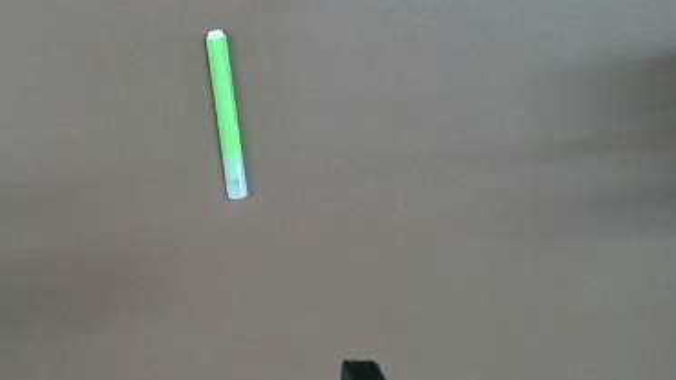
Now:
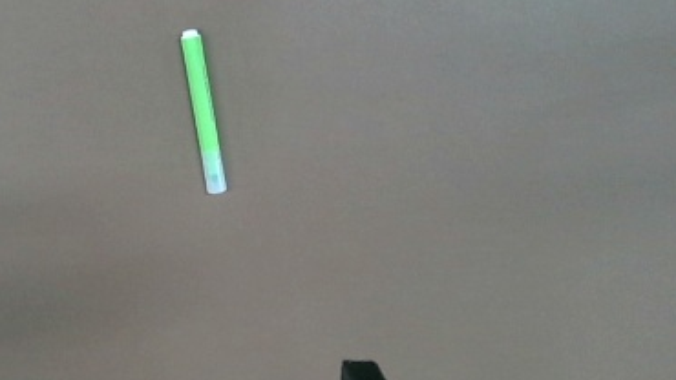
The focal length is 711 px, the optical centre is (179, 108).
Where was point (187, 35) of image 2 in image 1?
[212, 36]
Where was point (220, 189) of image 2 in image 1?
[241, 194]
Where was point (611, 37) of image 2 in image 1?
[646, 50]
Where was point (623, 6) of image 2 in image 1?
[660, 19]
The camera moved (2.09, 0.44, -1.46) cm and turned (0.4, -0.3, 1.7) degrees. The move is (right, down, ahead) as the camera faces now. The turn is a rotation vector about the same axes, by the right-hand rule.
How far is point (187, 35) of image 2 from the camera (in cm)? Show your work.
Same point in image 1: (212, 36)
Lens distortion: small
Without the rotation = (212, 36) rotated by (-0.4, 0.3, -1.7) degrees = (214, 40)
Disparity in x = 214 - 187 = 27 px
Pixels from centre = 214 - 179 = 35 px
Depth = (focal length * move right - pixels from centre * move ahead) / disparity = (711 * 2.09 - 35 * (-1.46)) / 27 = (1485.99 - (-51.1)) / 27 = 1537.09 / 27 = 56.9 cm
